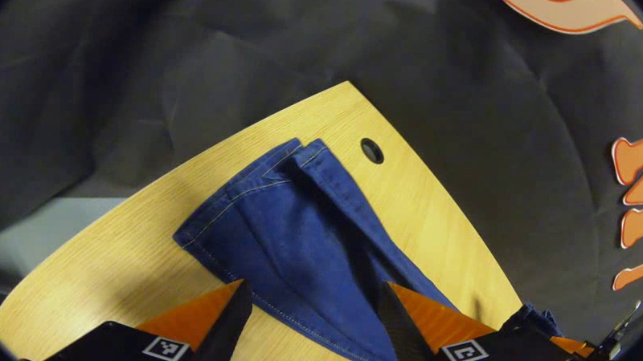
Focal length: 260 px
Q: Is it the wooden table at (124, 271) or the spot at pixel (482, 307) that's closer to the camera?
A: the wooden table at (124, 271)
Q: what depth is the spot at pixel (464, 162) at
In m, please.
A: roughly 0.499 m
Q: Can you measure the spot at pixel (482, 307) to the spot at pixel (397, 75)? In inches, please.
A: roughly 26.5 in
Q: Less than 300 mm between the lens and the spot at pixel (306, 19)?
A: no
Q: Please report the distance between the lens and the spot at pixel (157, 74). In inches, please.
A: roughly 20.1 in
